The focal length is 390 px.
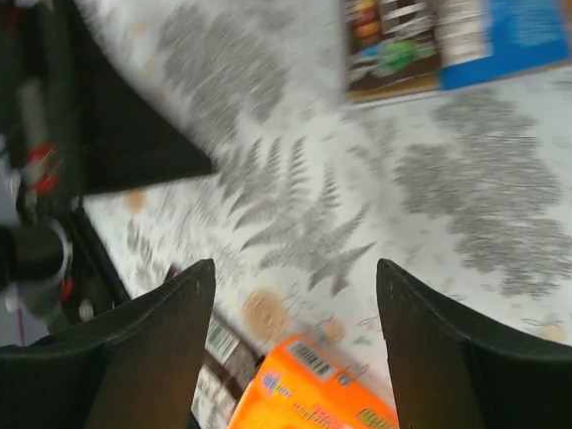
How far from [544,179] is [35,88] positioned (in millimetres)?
264

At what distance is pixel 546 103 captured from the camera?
22.1 cm

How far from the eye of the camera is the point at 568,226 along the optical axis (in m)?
0.215

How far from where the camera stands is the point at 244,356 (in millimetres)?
302

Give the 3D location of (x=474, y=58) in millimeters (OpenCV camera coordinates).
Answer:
(108, -90, 220)

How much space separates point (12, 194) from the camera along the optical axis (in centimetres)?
46.8

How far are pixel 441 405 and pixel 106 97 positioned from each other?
17.8 centimetres

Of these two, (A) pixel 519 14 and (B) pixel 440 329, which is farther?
(A) pixel 519 14

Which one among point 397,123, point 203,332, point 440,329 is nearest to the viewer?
point 440,329

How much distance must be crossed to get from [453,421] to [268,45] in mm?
300

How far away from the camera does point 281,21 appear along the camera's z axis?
30.8cm

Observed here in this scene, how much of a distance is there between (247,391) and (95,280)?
219mm

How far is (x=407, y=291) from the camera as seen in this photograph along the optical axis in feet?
0.346

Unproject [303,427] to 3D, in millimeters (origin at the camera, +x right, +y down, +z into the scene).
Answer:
(11, 135, 244)

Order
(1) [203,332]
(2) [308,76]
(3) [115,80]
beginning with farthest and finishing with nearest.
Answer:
(2) [308,76] → (3) [115,80] → (1) [203,332]

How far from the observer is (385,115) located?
26.6 centimetres

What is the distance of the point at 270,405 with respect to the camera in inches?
10.09

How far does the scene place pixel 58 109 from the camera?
0.524ft

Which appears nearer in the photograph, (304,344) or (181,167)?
(181,167)

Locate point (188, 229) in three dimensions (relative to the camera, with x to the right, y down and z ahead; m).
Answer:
(-0.085, 0.014, 0.346)

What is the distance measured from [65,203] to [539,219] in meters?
0.249

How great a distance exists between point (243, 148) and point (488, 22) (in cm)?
19.1

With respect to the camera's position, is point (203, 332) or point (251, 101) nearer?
point (203, 332)
